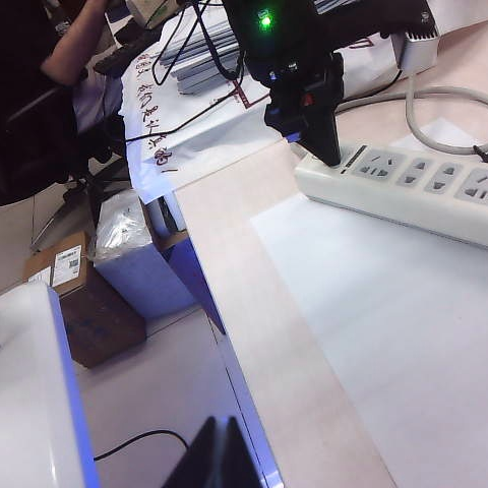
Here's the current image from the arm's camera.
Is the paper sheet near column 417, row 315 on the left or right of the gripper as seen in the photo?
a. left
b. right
b
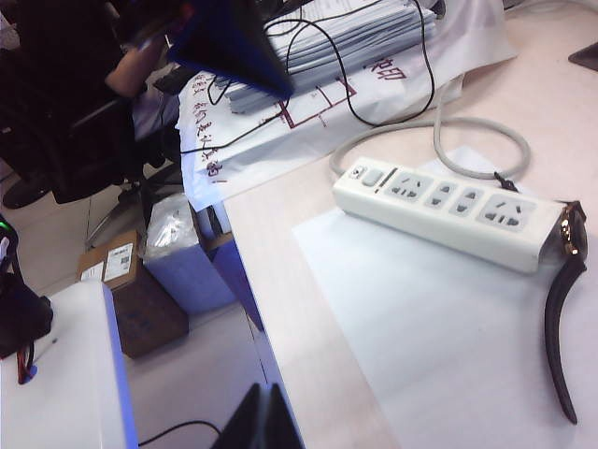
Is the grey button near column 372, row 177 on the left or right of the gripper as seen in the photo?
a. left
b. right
b
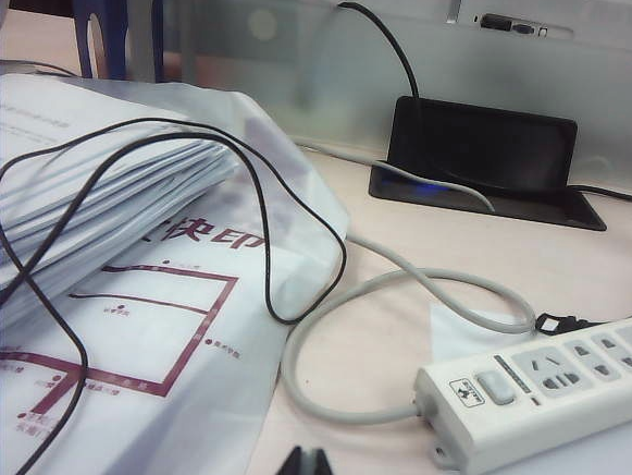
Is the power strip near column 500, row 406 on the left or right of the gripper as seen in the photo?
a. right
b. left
a
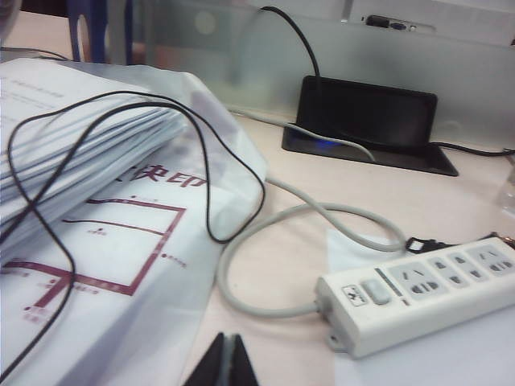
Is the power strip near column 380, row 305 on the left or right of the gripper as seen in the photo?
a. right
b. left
a
